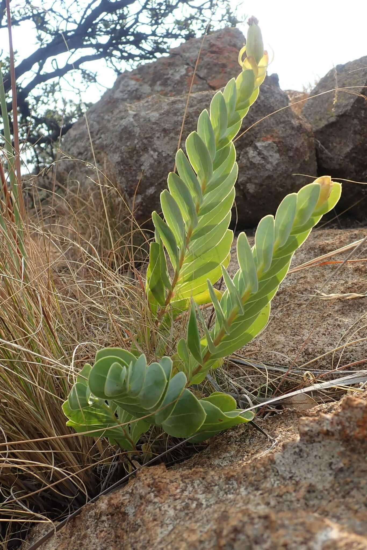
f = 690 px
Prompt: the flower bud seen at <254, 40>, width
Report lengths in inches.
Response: 0.5 inches

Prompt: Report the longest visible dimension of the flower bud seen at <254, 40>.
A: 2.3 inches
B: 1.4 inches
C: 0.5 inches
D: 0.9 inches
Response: B: 1.4 inches

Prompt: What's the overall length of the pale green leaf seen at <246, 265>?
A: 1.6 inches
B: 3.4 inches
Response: A: 1.6 inches

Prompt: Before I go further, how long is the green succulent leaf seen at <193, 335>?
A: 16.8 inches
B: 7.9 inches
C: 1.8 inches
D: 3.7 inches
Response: C: 1.8 inches

